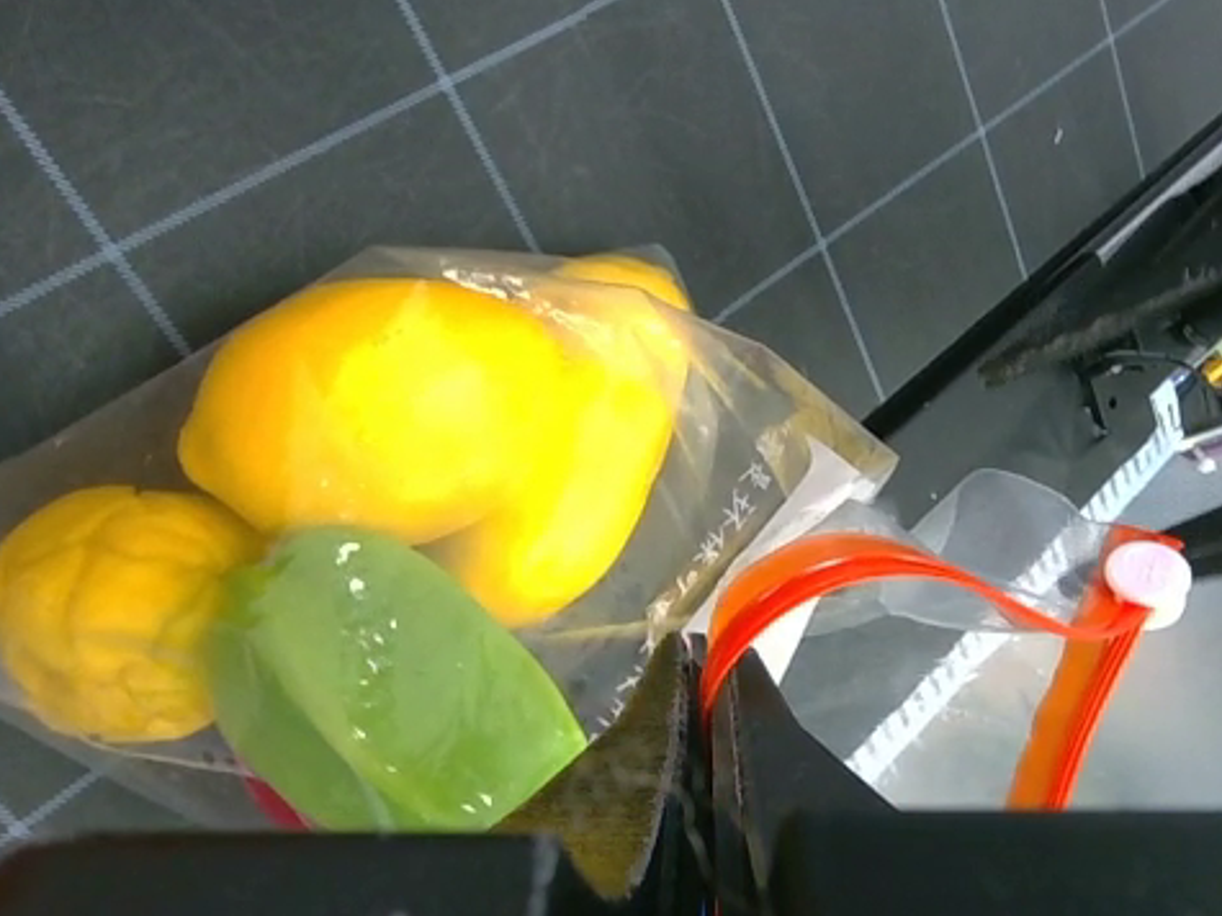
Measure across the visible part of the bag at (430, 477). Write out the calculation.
Actual size ≈ 21.5 cm
Opposite edges: (97, 767), (670, 269)
Size in the image = sqrt((670 - 97)^2 + (767 - 269)^2) = 759 px
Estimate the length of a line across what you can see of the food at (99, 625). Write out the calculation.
Actual size ≈ 5.7 cm
Opposite edges: (69, 734), (137, 492)
Size in the image = sqrt((137 - 69)^2 + (734 - 492)^2) = 251 px
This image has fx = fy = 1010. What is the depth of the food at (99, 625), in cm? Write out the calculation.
Distance = focal length * actual size / size in the image = 1010 * 5.7 / 251 = 22.9 cm
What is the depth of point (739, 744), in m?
0.098
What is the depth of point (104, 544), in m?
0.221
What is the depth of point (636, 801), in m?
0.084
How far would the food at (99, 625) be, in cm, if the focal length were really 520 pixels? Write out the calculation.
Distance = focal length * actual size / size in the image = 520 * 5.7 / 251 = 11.8 cm
